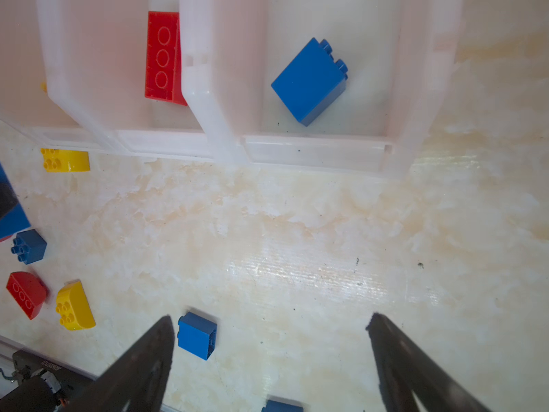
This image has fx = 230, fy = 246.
closest to cam between the spot at pixel (x=220, y=13) and the spot at pixel (x=48, y=184)? Reply in plain English.
For the spot at pixel (x=220, y=13) versus the spot at pixel (x=48, y=184), closer to the camera is the spot at pixel (x=220, y=13).
Give me the range from the camera to the spot at pixel (x=254, y=238). Reply in plain English.
The spot at pixel (x=254, y=238) lies at roughly 223 millimeters from the camera.
Distance of the spot at pixel (x=220, y=13) relative to the spot at pixel (x=20, y=147)? Reply in plain English.
The spot at pixel (x=20, y=147) and the spot at pixel (x=220, y=13) sit about 380 millimeters from each other.
